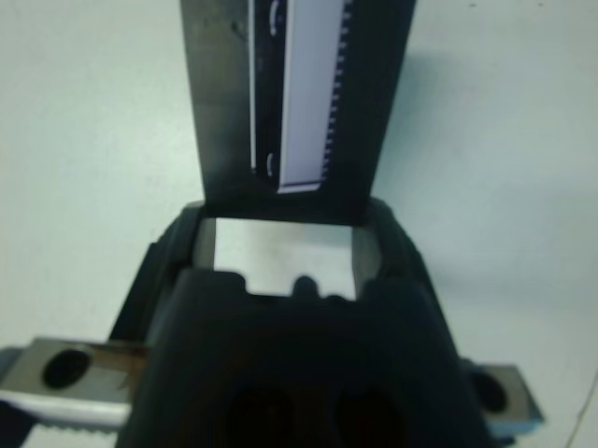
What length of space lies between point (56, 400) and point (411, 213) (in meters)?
0.16

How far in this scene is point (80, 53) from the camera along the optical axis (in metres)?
0.17

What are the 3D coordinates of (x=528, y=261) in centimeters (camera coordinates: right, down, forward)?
(13.3, 2.0, 14.9)

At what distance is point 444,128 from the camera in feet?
0.49

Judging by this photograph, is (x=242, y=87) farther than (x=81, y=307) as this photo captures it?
No

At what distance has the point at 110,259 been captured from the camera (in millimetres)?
168

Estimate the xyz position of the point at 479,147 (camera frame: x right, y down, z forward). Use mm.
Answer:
(105, -43, 149)

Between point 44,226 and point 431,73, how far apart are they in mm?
246

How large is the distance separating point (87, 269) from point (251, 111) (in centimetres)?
15.6

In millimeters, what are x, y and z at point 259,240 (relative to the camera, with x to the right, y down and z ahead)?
(-15, 8, 161)

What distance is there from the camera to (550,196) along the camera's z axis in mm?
146

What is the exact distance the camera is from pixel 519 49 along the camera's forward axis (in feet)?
0.48

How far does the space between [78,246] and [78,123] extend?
76 millimetres

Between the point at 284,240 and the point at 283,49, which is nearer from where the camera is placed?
the point at 283,49

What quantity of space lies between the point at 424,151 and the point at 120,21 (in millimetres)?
196

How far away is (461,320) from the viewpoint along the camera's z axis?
0.15 metres

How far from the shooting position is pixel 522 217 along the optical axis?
14.8 cm

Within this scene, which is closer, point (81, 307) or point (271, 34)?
point (271, 34)

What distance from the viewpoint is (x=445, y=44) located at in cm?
14.8

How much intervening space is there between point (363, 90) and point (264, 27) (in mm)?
31

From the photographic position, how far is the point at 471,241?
0.494 feet
